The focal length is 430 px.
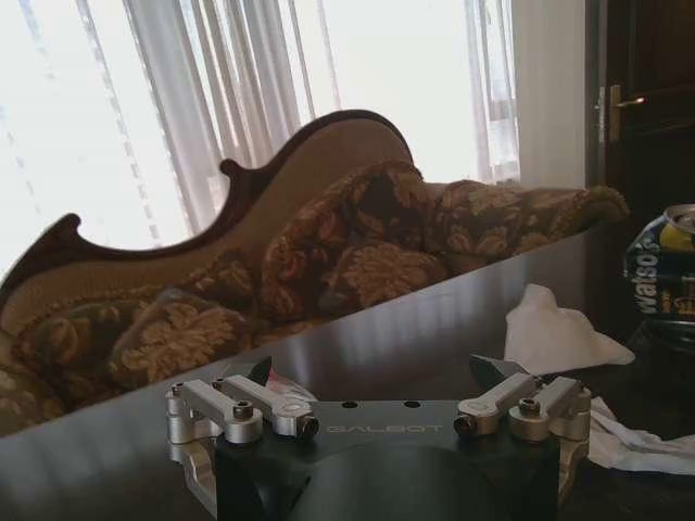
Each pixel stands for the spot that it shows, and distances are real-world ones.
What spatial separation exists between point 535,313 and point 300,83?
2.212 meters

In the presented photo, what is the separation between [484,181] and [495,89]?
609mm

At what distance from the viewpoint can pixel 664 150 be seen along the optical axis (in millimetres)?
1971

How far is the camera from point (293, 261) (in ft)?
4.785

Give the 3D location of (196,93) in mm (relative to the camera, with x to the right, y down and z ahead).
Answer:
(-733, -824, 2046)

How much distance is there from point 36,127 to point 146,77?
501mm

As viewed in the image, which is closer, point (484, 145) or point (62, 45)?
point (62, 45)

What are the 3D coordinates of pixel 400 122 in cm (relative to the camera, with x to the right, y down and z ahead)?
(30.4, -84.8, 252.9)

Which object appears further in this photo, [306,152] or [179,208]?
[179,208]

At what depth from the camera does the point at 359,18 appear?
234.3 cm

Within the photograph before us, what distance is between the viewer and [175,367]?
3.682 feet

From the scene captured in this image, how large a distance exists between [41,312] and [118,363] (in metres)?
0.308

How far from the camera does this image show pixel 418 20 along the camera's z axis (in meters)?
2.492

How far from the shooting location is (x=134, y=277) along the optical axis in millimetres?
1462

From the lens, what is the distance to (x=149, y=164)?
2.008 meters

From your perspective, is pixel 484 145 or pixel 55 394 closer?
pixel 55 394

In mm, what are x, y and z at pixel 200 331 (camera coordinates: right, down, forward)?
(-419, 187, 1208)

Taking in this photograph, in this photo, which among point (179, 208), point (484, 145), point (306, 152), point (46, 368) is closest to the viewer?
point (46, 368)

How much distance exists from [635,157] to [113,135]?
7.828 feet

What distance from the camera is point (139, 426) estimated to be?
0.358 meters

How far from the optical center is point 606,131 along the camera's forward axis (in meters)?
1.895

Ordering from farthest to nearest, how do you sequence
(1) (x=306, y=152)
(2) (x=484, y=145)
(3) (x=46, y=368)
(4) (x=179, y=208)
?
(2) (x=484, y=145) → (4) (x=179, y=208) → (1) (x=306, y=152) → (3) (x=46, y=368)

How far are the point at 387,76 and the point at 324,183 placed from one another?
3.805 ft
